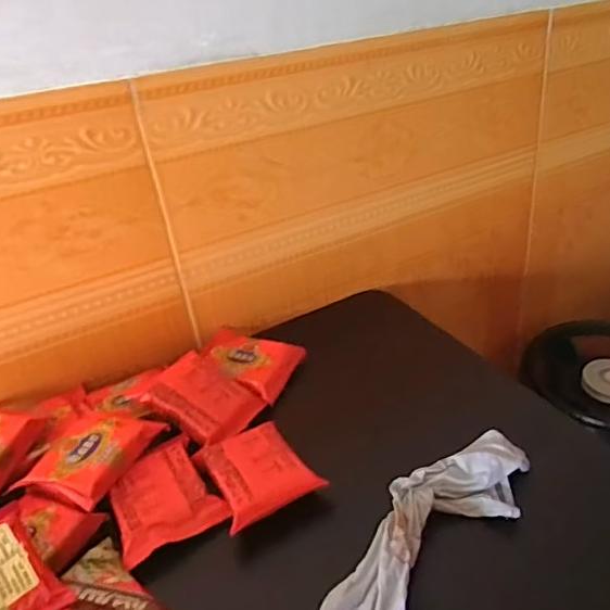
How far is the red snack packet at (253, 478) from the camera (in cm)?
43.4
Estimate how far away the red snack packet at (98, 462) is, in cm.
43.2
